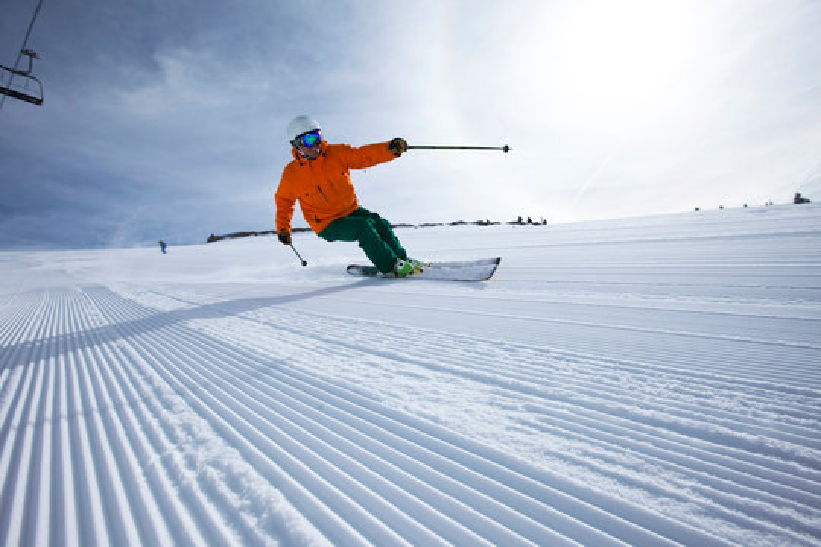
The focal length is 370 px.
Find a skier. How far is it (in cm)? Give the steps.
Pixel: (338, 195)
Opposite edges: (288, 125), (402, 275)
Span in pixels = sqrt((402 - 288)^2 + (275 - 125)^2) = 188 px
Actual span: about 153.0 cm
Depth = focal length * actual span / span in pixels = 370 * 153.0 / 188 = 301.1 cm
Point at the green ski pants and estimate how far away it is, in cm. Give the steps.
Pixel: (368, 237)
Opposite edges: (333, 221), (406, 259)
Span in pixels = sqrt((406 - 333)^2 + (259 - 221)^2) = 82 px
Actual span: about 68.4 cm
Depth = focal length * actual span / span in pixels = 370 * 68.4 / 82 = 308.6 cm
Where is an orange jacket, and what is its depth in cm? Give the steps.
Pixel: (324, 184)
Opposite edges: (277, 218), (386, 143)
Span in pixels = sqrt((386 - 277)^2 + (218 - 143)^2) = 132 px
Actual span: about 105.4 cm
Depth = focal length * actual span / span in pixels = 370 * 105.4 / 132 = 295.4 cm
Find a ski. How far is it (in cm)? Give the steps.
Pixel: (441, 271)
Opposite edges: (348, 272), (497, 266)
Span in pixels = sqrt((497 - 348)^2 + (272 - 266)^2) = 149 px
Actual span: about 111.2 cm
Depth = focal length * actual span / span in pixels = 370 * 111.2 / 149 = 276.1 cm
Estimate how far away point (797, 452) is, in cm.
97.2
